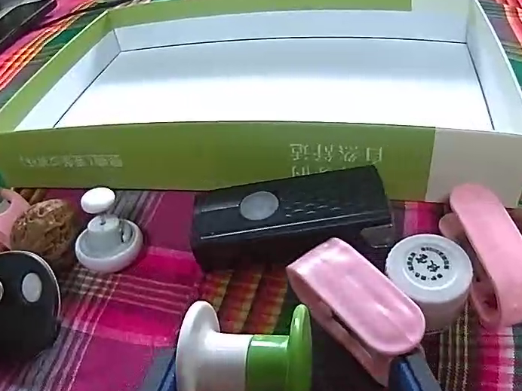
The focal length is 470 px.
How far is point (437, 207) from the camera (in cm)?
16.9
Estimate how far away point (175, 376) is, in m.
0.106
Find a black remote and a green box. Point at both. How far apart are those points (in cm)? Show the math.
Black remote: pixel (273, 221), depth ~ 14.8 cm
Green box: pixel (206, 92), depth ~ 24.1 cm
Difference across the image ~ 8.5 cm
Depth difference = 24.1 - 14.8 = 9.3 cm
Straight-line distance = sqrt(difference across the image**2 + depth difference**2) = sqrt(8.5**2 + 9.3**2) = 12.6 cm
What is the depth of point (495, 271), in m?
0.125
